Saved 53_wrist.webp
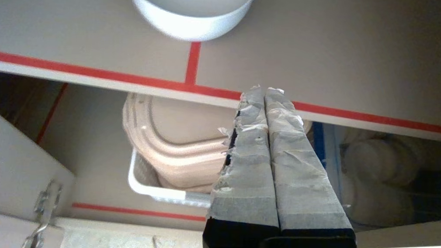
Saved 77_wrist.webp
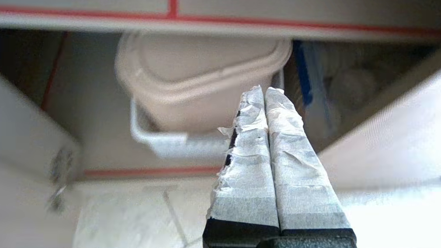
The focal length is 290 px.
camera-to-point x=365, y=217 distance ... 734 millimeters
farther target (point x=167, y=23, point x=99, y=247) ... Point x=99, y=247
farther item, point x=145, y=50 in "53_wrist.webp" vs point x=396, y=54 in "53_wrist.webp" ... Point x=396, y=54 in "53_wrist.webp"
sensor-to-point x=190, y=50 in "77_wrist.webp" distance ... 389 millimeters
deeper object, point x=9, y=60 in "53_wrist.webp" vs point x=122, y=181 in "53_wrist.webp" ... Point x=122, y=181 in "53_wrist.webp"
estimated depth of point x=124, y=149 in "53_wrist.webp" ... 656 millimeters
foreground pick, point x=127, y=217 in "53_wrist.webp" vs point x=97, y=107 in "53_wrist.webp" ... Point x=127, y=217 in "53_wrist.webp"
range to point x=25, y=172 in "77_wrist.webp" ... 435 millimeters
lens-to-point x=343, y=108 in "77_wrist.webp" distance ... 547 millimeters
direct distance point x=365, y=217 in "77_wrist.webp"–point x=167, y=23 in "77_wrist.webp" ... 715 millimeters
